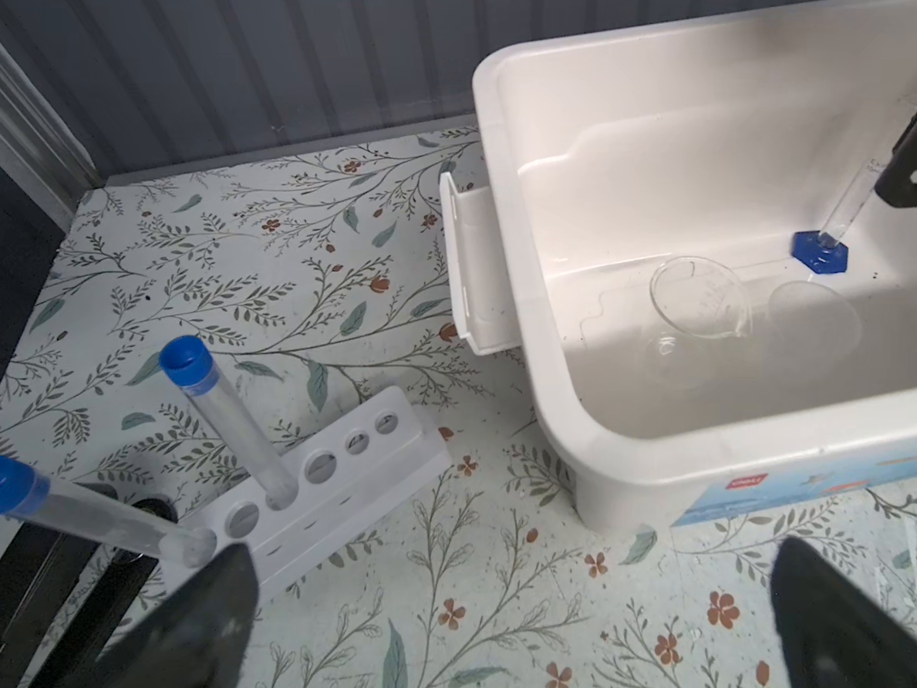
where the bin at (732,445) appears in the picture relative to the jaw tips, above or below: Above.
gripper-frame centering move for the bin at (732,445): Right by 6.7 centimeters / down by 2.5 centimeters.
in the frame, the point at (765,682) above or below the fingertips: Below.
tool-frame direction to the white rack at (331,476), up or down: Down.
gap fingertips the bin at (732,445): 9.1 centimeters.
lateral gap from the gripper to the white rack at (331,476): Left by 9.5 centimeters.
